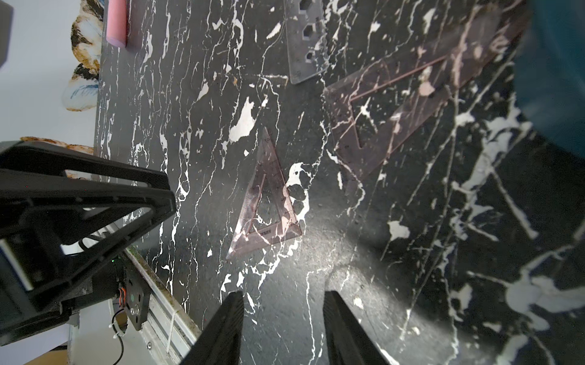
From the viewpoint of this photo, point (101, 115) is 43.1 cm away.
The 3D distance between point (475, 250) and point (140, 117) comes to 41.0 cm.
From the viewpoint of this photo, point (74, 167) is 12.2 cm away.
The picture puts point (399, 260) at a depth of 11.8 cm.
